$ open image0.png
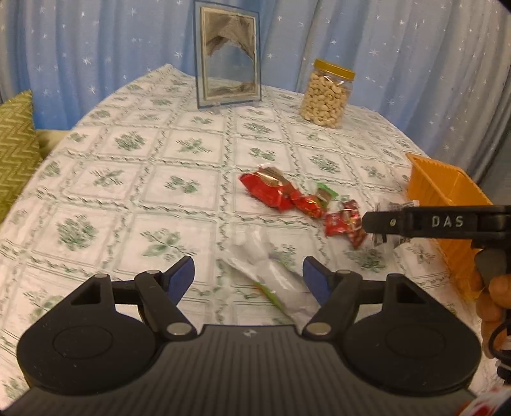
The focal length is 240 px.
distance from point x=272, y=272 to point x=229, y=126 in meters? 0.278 m
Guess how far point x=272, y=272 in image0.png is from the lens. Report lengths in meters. 0.192 m
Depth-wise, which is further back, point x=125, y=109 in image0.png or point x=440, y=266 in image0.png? point x=125, y=109 in image0.png
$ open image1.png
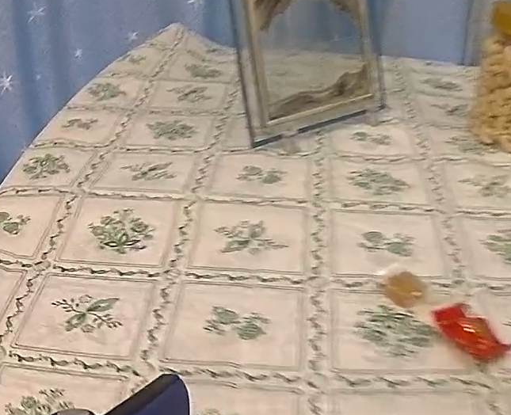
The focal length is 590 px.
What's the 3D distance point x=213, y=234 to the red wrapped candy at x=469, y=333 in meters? 0.200 m
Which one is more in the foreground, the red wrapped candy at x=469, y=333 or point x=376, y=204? the red wrapped candy at x=469, y=333
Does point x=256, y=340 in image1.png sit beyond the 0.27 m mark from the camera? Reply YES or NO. YES
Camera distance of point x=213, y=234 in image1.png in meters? 0.439 m
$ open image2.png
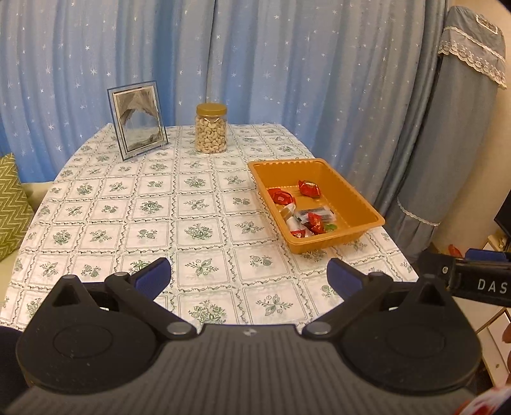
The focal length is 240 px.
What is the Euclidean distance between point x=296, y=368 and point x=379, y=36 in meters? 1.351 m
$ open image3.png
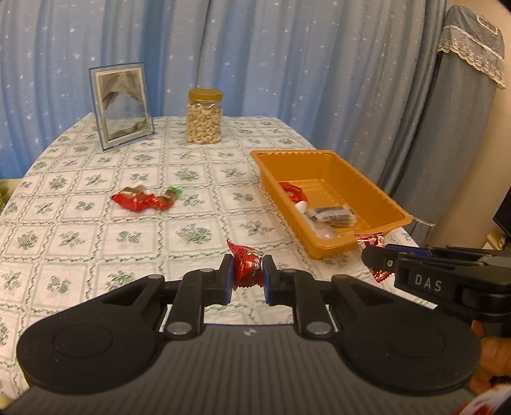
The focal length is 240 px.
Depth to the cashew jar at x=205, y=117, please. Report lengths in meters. 0.583 m
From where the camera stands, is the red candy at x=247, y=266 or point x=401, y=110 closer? the red candy at x=247, y=266
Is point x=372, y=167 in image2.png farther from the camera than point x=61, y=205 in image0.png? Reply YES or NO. YES
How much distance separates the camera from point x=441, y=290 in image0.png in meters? 0.204 m
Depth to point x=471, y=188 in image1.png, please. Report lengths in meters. 0.488 m
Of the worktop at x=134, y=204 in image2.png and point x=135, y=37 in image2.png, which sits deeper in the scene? point x=135, y=37 in image2.png
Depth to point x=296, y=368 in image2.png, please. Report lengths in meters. 0.045 m
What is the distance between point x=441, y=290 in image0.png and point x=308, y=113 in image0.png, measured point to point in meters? 0.422 m
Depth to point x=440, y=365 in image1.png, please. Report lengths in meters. 0.327 m
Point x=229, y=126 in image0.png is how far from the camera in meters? 0.391 m
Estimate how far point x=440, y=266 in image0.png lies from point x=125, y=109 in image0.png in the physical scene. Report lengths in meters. 0.582 m
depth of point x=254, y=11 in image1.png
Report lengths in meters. 0.502 m
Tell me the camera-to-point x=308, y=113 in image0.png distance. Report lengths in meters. 0.484 m
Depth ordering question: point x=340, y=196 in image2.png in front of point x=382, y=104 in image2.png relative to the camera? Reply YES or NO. YES
